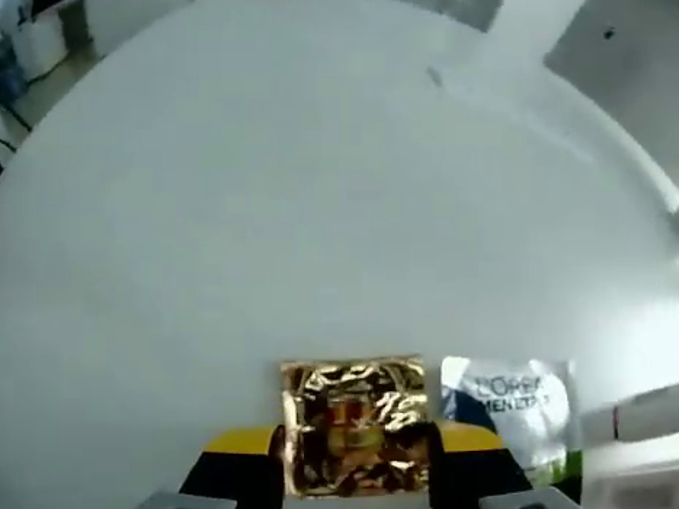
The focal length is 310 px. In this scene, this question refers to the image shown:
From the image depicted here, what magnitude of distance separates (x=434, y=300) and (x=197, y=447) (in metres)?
0.14

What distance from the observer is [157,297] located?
13.3 cm

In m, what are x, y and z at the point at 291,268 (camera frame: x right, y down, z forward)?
(-0.024, 0.007, 0.155)

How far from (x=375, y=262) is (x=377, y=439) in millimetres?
91

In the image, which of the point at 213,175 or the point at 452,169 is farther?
the point at 452,169

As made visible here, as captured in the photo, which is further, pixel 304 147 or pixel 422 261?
pixel 304 147

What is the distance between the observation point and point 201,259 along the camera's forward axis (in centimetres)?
14.8

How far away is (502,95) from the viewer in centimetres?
36.2

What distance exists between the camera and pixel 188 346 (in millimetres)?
124

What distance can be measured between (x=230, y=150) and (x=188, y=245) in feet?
0.25

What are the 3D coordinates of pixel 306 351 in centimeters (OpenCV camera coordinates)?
(-1.5, 4.4, 13.5)

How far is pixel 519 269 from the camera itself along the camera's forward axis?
0.619 feet

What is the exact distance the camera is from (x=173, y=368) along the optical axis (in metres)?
0.12

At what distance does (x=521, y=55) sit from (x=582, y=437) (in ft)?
3.08

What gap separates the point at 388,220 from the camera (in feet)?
0.60

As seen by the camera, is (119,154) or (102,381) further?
(119,154)

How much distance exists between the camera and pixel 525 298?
0.580ft

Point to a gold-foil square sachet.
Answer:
(356, 425)
